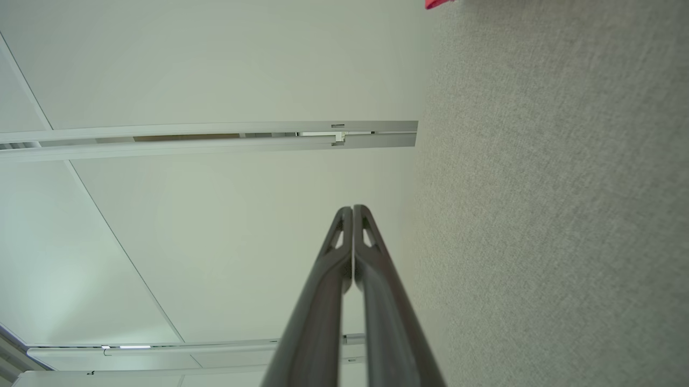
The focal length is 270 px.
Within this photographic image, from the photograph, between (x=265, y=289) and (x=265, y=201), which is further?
(x=265, y=289)

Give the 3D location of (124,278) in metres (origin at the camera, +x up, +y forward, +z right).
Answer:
(-0.339, 1.010, -0.854)

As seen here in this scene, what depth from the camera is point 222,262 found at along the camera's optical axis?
98.4 centimetres

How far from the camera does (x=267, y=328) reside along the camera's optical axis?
1220mm

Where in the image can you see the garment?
[437,0]

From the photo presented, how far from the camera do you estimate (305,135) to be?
0.740 meters

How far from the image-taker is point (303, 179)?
809 millimetres

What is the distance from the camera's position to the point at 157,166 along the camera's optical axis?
0.767 metres

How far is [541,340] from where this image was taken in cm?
16.2

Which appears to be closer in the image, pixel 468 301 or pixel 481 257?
pixel 481 257

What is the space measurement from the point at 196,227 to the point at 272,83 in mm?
558

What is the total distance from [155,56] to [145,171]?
33.9 centimetres

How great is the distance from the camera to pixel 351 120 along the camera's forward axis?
0.717 metres

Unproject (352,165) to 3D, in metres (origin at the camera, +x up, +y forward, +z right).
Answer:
(0.078, 0.790, 0.028)

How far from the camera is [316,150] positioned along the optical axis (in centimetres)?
76.1

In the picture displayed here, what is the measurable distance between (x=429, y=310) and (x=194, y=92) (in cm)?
71.0

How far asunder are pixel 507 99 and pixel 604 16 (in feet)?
0.230

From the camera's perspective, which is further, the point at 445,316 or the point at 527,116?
the point at 445,316
